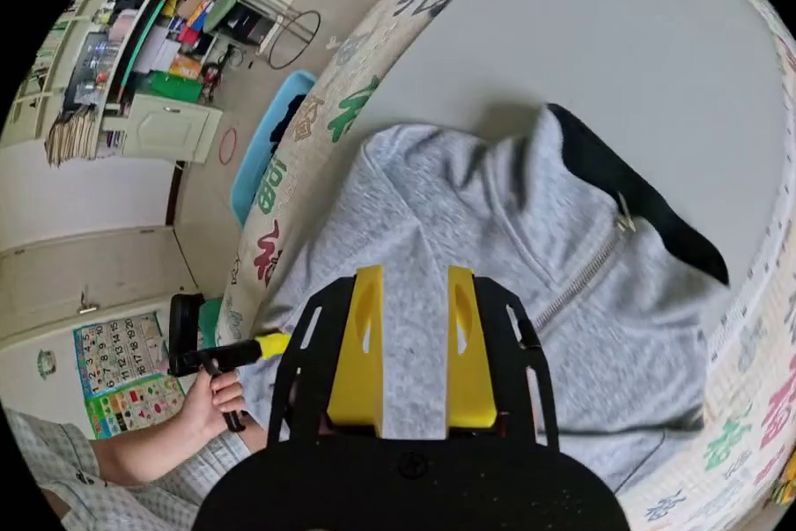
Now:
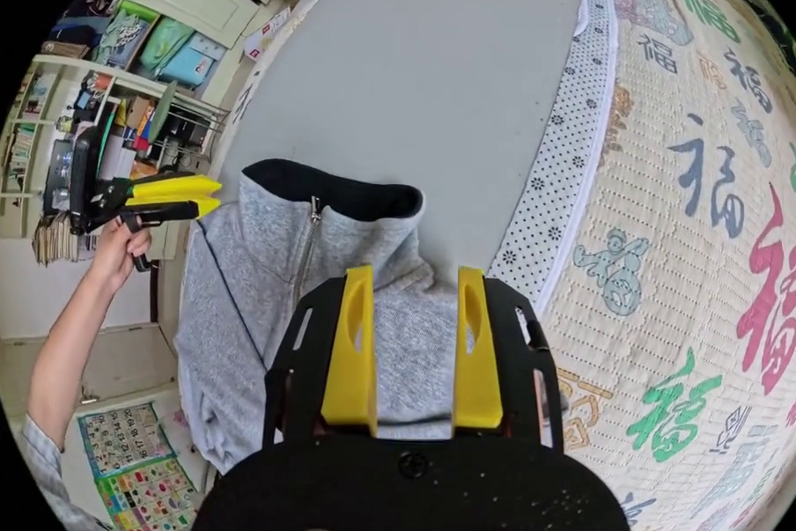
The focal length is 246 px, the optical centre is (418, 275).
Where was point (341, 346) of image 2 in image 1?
moved
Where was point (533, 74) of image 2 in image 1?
out of view
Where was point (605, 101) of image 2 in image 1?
out of view
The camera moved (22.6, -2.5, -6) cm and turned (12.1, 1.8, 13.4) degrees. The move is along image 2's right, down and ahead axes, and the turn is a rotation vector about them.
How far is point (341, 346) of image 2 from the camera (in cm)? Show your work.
Match in image 1: it moved, so can't triangulate
Estimated depth ≈ 7.7 cm
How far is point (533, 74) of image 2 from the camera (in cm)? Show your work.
Match in image 1: out of view, so can't triangulate
Estimated depth ≈ 15.2 cm
